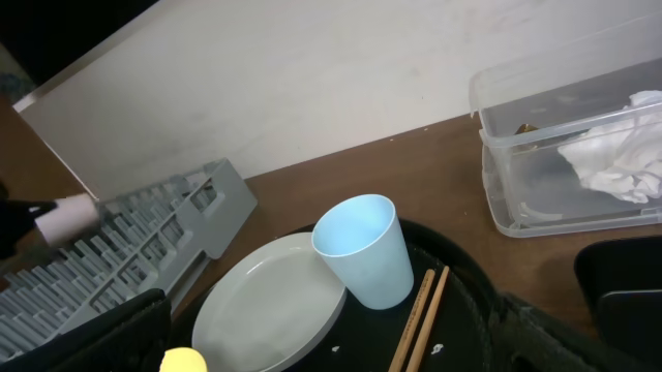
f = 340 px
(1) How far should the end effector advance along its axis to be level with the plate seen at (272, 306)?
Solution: Along the tool axis, the plate sits beyond the tool tip by 21.1 cm.
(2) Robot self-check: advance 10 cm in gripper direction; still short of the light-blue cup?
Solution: yes
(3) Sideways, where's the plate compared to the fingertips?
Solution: Compared with the fingertips, the plate sits off to the side by 6.3 cm to the left.
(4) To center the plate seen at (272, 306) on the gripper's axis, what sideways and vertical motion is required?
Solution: Aligning the claw with the plate seen at (272, 306) in the end effector's frame takes 6.3 cm to the left and 20.7 cm down.
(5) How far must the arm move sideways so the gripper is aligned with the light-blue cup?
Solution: The side offset from the fingertips to the light-blue cup works out to 3.4 cm to the right.
